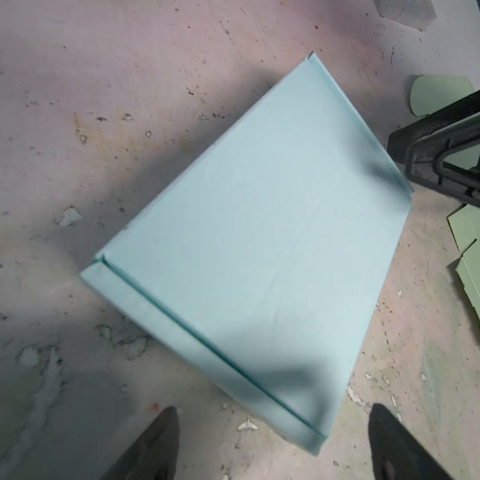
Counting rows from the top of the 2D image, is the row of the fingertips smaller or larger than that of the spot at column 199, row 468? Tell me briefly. The row number is smaller for the fingertips.
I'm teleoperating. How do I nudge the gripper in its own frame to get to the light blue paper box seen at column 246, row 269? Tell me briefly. 9 millimetres left, 40 millimetres up and 29 millimetres forward, gripper frame.
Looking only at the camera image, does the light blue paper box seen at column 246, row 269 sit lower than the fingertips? No.
